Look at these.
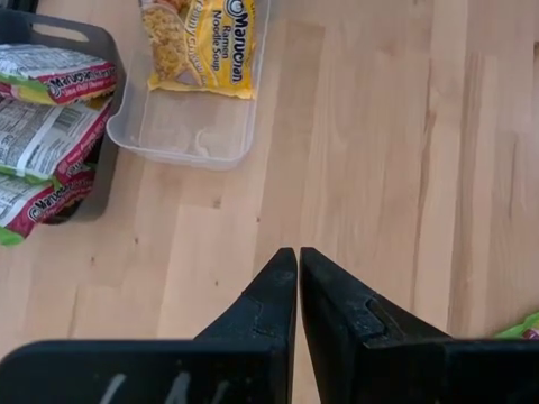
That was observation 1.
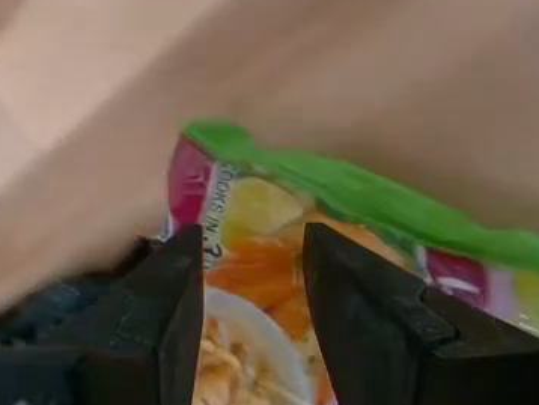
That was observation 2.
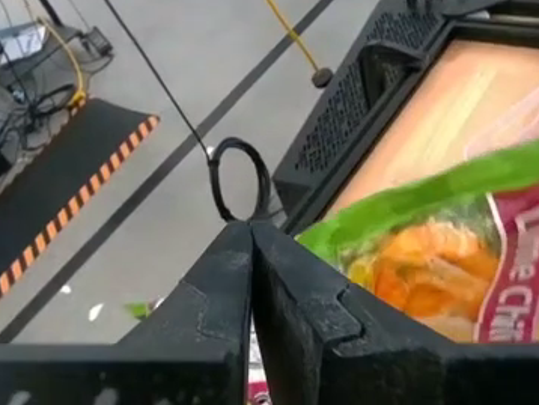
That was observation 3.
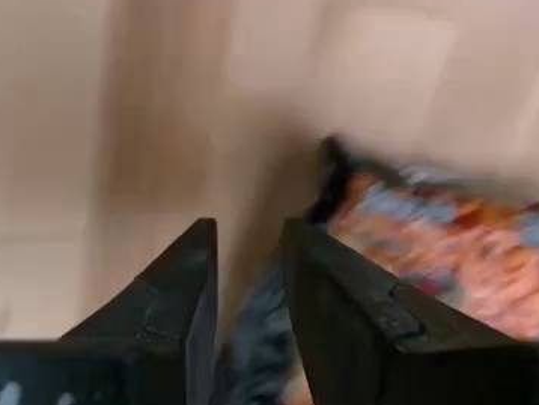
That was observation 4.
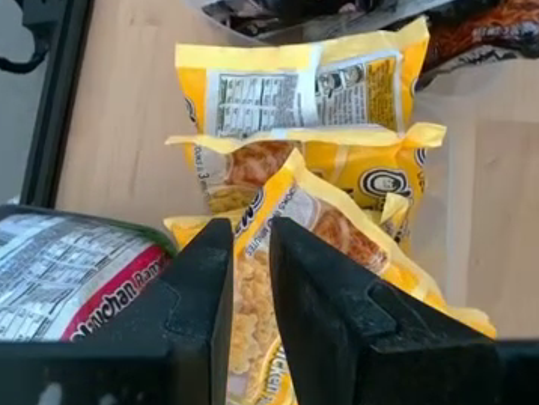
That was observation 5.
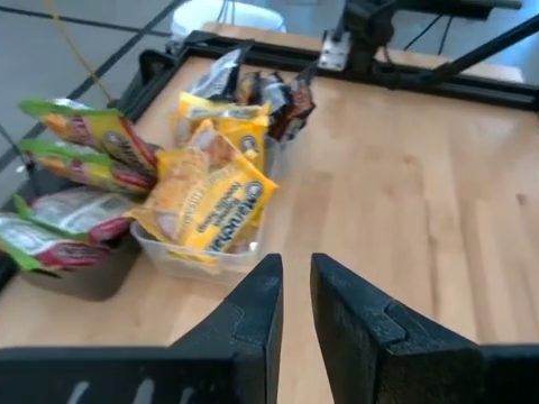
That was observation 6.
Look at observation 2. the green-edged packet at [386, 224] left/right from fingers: 0.033m right.
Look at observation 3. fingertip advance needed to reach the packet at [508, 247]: 0.012m.
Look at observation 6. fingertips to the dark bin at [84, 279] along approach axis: 0.236m.
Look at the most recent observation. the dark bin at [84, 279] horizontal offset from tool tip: 0.204m left.
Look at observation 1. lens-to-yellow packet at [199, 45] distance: 0.365m.
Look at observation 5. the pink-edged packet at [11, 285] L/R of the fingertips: Left.
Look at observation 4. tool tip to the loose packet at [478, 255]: 0.068m.
